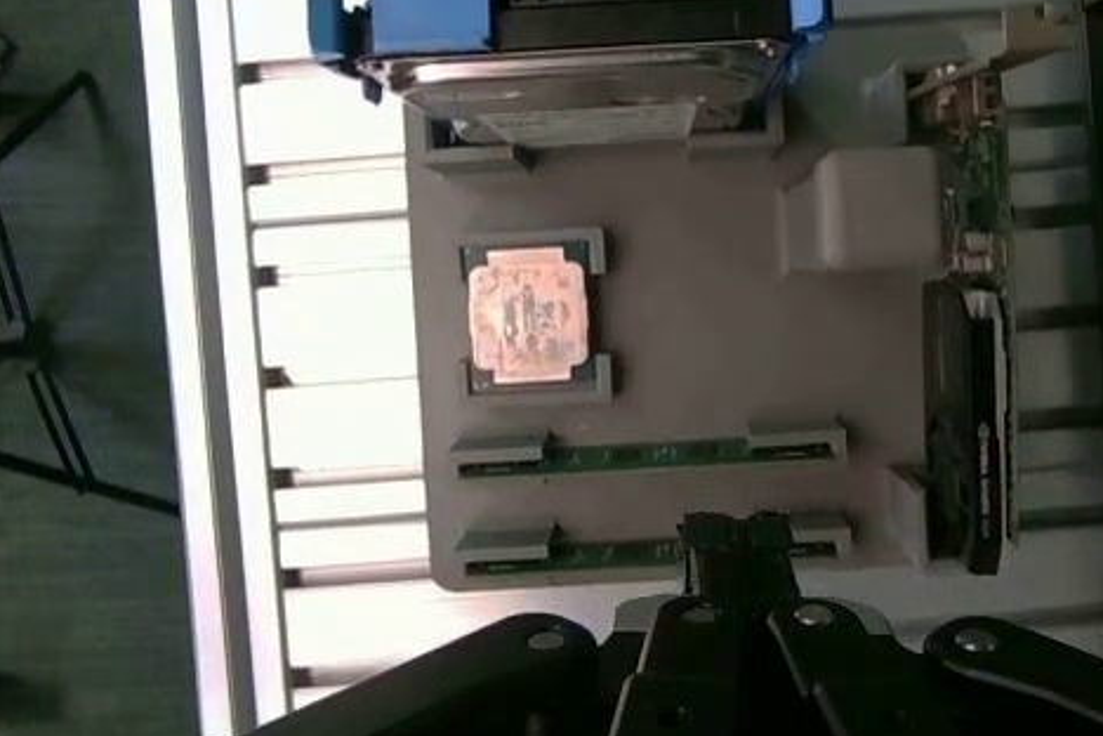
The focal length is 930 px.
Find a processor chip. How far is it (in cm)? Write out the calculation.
Location: (526, 293)
Edges: (525, 249), (532, 384)
Size in pixels = √((532 - 525)² + (384 - 249)²) = 135 px
Physical size ≈ 5.0 cm
Depth = focal length × physical size / size in pixels = 930 × 5.0 / 135 = 34.4 cm
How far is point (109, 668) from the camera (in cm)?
121.1
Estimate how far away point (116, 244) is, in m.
1.182
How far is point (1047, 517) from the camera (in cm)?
36.7
